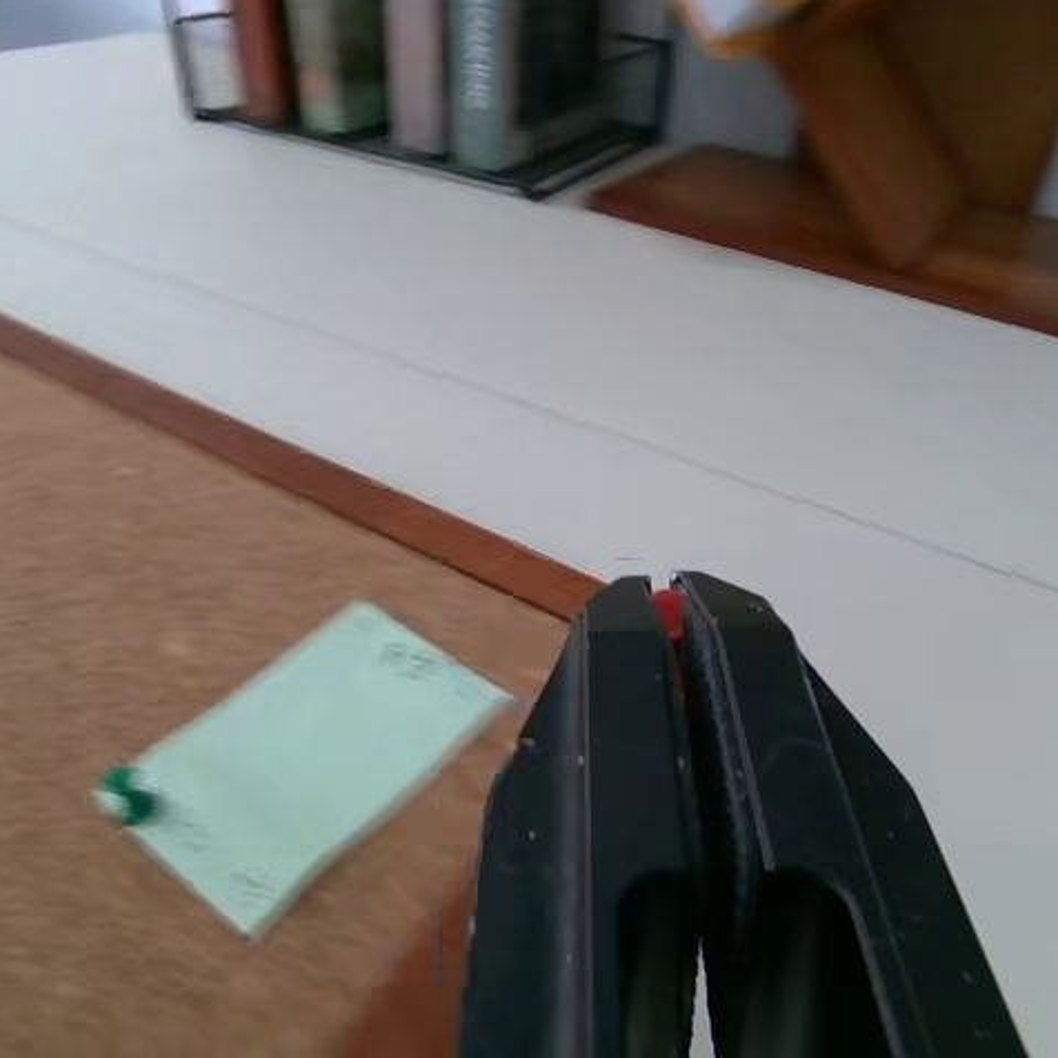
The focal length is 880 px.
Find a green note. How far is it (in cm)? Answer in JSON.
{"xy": [307, 756], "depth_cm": 19.0}
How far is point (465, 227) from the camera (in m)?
0.460
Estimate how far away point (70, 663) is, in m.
0.207
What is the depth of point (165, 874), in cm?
16.6
